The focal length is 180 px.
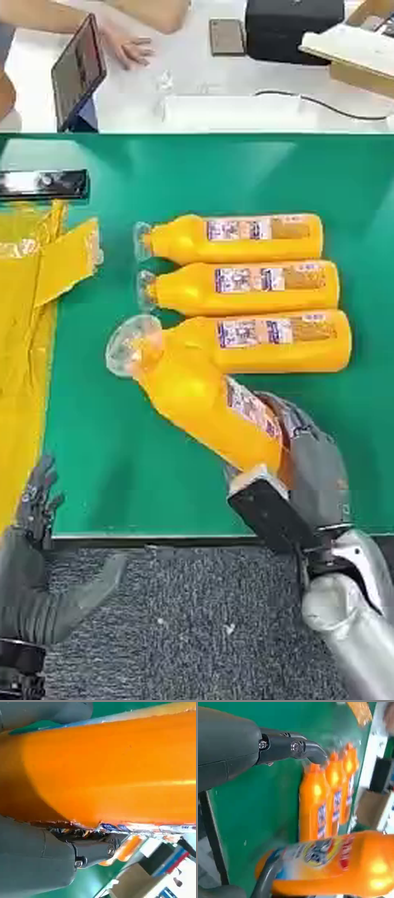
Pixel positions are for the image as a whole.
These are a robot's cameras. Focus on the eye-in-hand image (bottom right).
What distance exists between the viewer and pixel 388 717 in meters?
0.934

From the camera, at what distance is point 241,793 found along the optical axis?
287 mm

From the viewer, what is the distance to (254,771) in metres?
0.299

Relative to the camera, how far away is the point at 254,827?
0.336 meters

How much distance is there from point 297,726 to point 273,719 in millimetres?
76

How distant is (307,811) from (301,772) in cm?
9.4

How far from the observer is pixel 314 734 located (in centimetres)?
43.3

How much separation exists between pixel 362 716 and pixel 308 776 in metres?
0.199

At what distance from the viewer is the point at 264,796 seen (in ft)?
1.113

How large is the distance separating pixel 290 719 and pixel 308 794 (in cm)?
16.3

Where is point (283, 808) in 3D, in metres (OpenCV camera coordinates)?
(-0.030, 0.019, 0.404)

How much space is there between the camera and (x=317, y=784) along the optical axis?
0.405 meters

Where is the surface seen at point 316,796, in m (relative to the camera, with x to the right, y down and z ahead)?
(0.046, -0.009, 0.407)

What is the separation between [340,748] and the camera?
584 millimetres
